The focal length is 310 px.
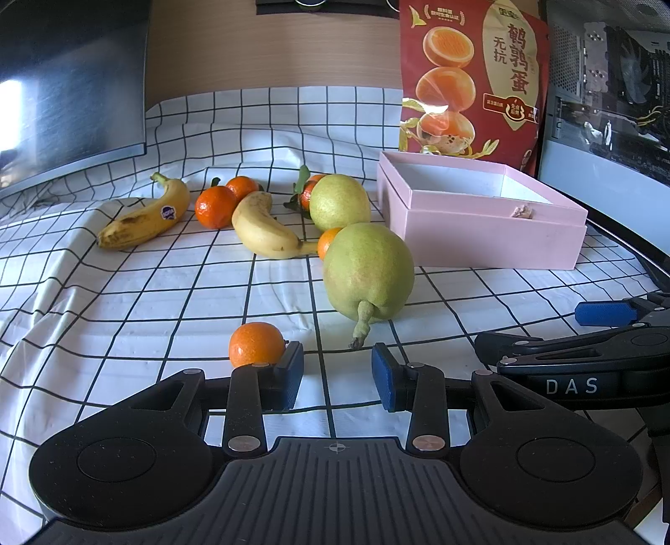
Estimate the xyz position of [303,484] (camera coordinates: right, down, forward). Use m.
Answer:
(-0.006, 0.038, 0.048)

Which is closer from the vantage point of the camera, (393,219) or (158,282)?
(158,282)

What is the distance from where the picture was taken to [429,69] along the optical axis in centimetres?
36.0

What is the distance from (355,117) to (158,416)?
0.512 m

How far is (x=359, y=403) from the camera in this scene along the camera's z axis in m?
0.145

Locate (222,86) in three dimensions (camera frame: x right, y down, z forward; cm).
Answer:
(-18.5, -31.1, 42.0)

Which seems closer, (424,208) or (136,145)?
(424,208)

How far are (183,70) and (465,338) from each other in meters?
0.547

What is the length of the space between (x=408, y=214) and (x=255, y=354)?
15.9cm

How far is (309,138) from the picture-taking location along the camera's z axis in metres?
0.447

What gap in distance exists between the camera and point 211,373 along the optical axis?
158mm

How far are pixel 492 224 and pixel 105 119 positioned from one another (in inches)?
18.67

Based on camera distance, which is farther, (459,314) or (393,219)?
(393,219)

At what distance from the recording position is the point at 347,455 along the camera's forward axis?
0.186 feet

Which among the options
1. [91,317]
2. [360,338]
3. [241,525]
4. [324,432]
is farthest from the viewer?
[91,317]

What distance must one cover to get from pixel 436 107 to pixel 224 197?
314 mm

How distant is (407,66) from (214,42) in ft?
1.021

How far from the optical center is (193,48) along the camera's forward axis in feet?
1.224

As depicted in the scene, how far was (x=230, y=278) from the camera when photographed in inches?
9.57

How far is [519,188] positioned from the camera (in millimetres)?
363

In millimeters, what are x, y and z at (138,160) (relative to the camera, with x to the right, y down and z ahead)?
(-318, -187, 407)

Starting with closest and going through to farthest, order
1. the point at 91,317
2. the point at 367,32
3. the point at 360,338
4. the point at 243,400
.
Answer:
the point at 243,400 < the point at 360,338 < the point at 91,317 < the point at 367,32

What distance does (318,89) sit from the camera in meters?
0.442
